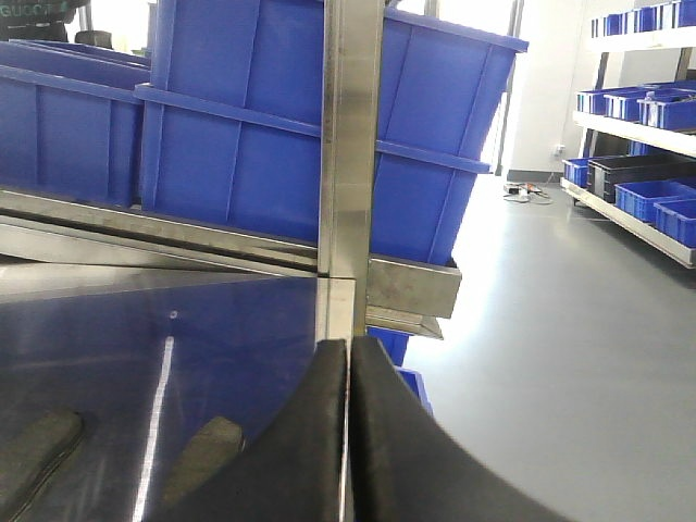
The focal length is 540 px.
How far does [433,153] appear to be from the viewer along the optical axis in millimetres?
719

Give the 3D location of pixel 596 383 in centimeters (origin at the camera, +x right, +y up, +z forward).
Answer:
(101.9, -58.5, 224.8)

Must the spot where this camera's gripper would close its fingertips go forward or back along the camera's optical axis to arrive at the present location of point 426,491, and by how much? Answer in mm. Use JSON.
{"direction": "back", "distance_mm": 56}

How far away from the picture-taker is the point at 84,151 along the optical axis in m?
0.769

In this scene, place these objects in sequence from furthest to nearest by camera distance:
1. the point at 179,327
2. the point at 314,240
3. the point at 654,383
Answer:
the point at 654,383
the point at 314,240
the point at 179,327

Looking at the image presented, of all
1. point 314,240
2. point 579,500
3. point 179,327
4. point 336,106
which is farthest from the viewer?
point 579,500

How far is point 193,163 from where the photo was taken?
73.6 cm

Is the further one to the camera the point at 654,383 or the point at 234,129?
the point at 654,383

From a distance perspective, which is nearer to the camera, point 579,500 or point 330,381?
point 330,381

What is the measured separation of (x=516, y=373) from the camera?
7.525 feet

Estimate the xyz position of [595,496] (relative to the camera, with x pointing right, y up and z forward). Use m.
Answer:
(0.743, -0.773, 1.648)

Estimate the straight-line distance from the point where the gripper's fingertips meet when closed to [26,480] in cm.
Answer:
30.2

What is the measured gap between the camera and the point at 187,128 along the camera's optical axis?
71.9 cm

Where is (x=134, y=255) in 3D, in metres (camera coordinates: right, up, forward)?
(-0.273, -0.016, 0.680)

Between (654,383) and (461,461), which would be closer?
(461,461)

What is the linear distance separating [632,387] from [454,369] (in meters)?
0.723

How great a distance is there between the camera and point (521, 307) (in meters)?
2.904

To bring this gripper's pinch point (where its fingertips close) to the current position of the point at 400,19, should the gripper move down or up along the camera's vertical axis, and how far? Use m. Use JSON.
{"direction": "up", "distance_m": 0.299}

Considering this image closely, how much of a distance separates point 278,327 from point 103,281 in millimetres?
235

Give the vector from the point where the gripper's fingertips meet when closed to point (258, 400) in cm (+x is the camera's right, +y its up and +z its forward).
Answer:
(-7.4, -9.6, 30.9)

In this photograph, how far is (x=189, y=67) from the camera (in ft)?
2.288

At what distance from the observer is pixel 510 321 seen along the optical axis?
2747 mm

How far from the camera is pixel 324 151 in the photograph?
642mm

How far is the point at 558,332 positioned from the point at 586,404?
594 millimetres

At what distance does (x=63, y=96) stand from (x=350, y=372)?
781mm

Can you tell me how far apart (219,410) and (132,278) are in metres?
0.289

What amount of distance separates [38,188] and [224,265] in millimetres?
326
